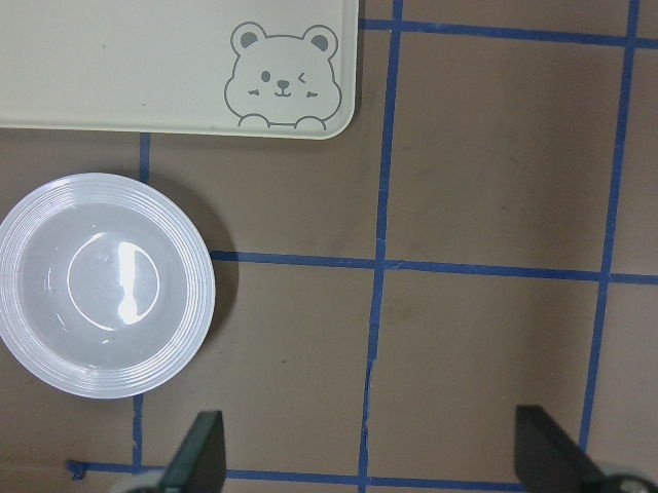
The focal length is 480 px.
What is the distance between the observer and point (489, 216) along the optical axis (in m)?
0.493

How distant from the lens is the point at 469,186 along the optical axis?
0.489 meters

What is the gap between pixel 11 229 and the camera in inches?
17.90

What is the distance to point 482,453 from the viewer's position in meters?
0.521

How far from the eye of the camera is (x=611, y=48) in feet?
1.562

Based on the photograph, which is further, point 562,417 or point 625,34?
point 562,417

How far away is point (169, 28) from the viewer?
18.33 inches

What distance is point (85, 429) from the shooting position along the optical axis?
0.513m

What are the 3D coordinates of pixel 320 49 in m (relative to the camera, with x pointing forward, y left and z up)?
(0.470, 0.011, 0.194)

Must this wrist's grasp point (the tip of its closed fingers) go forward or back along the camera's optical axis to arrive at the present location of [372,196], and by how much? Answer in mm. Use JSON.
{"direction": "forward", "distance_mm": 329}

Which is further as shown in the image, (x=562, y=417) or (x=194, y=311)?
(x=562, y=417)

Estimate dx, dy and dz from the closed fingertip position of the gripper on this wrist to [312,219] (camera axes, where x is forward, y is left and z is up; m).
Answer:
(0.331, 0.031, 0.086)

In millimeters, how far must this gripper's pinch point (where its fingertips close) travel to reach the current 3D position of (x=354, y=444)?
391

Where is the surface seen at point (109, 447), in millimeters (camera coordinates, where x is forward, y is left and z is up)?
(515, 239, -217)

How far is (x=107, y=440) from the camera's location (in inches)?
20.25

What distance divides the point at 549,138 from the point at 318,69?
0.244m

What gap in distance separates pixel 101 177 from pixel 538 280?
1.472ft

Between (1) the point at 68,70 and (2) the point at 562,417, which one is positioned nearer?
(1) the point at 68,70

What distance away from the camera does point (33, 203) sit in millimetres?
452

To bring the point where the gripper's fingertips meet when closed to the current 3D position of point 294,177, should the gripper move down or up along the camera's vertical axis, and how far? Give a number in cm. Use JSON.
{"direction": "up", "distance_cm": 12.8}

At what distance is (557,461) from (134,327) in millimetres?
457

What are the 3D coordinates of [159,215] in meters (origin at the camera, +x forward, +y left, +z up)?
(0.459, 0.164, 0.030)

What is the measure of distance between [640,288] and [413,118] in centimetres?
29.9

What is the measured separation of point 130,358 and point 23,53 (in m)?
0.320

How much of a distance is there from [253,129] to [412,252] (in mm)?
204
